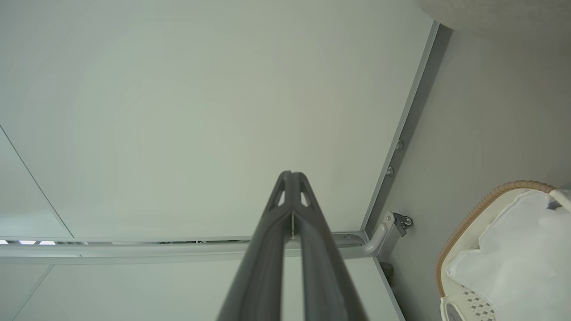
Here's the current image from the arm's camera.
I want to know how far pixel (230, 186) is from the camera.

About 76.0 cm

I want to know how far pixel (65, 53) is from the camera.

About 49.8 cm

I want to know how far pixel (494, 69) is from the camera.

About 46.1 cm

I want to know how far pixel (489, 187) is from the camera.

About 47.5 cm

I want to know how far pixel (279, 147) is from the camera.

About 70.0 cm

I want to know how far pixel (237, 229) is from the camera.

About 87.3 cm

